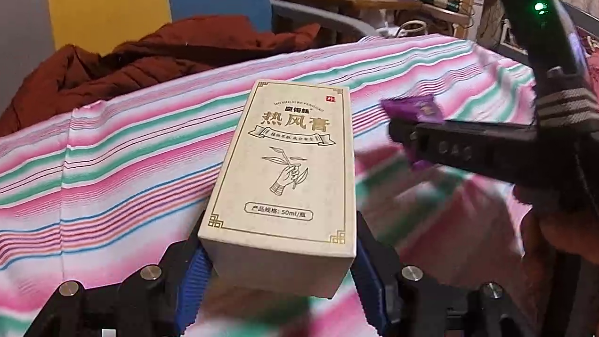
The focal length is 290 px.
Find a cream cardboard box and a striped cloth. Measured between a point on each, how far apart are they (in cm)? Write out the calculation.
Cream cardboard box: at (277, 227), depth ~ 9.1 cm
Striped cloth: at (86, 196), depth ~ 19.1 cm
Offset across the image ~ 15.4 cm
Depth offset = 19.1 - 9.1 = 10.0 cm
Straight-line distance = sqrt(offset across the image**2 + depth offset**2) = sqrt(15.4**2 + 10.0**2) = 18.4 cm
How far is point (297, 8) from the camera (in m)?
0.90
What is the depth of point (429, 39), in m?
0.59
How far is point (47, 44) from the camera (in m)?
0.60
